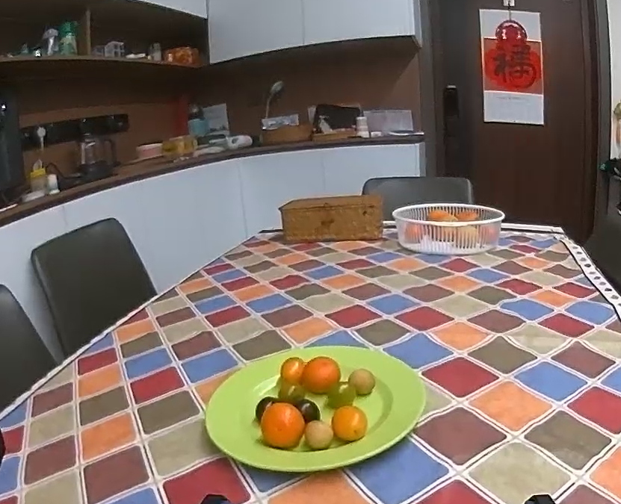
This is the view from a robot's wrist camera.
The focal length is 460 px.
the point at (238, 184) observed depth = 7.5ft
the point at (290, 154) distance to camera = 7.4ft
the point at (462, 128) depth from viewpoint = 7.9ft
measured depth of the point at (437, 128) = 7.7ft
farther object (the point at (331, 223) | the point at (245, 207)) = the point at (245, 207)
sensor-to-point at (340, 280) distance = 2.8ft
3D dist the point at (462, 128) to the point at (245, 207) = 4.0ft
